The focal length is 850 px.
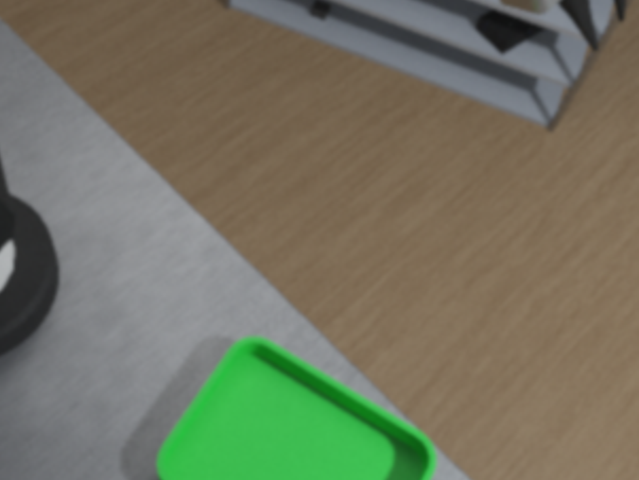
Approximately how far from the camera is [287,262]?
1.592 m

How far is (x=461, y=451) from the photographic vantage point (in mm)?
1460

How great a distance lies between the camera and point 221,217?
162.0cm

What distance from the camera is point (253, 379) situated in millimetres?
611

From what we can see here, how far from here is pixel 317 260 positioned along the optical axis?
160.2 cm

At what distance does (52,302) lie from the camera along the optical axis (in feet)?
2.013

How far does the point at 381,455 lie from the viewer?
23.49 inches

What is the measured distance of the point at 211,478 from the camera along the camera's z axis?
22.61 inches

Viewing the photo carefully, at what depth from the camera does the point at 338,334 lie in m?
1.534
